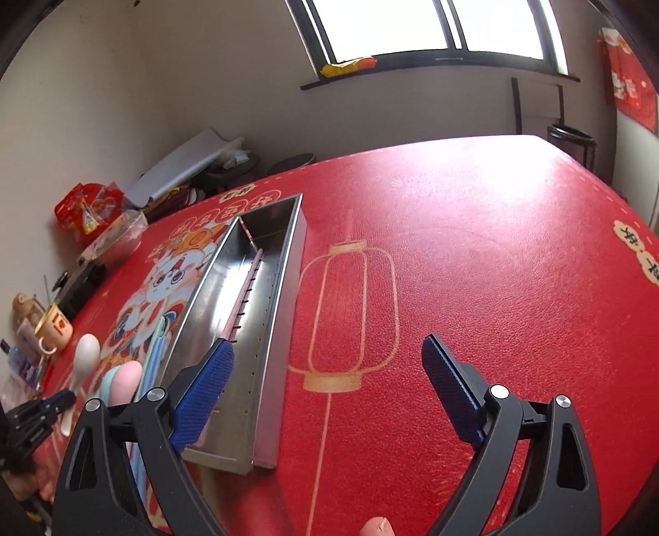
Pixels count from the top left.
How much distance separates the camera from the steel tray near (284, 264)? 19.7 cm, roughly.
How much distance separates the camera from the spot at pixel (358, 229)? 27.5 cm, roughly.
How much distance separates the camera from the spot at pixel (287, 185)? 45.6 cm, roughly.
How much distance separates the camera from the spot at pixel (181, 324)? 18.4 cm, roughly.
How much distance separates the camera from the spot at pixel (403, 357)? 15.3 cm, roughly.
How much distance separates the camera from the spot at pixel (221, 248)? 26.2 cm, roughly.
